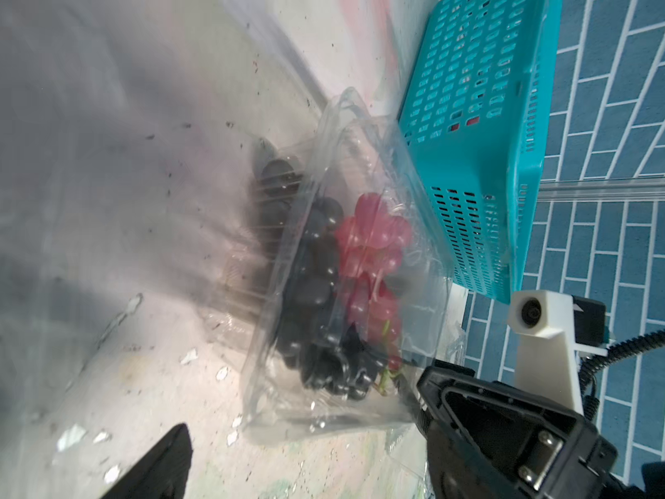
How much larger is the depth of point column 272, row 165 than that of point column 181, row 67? Approx. 44 mm
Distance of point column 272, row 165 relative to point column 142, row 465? Approx. 137 mm
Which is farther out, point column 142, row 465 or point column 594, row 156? Point column 594, row 156
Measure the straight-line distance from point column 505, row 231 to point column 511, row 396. Approx. 132 mm
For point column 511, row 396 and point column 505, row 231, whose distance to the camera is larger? Point column 505, row 231
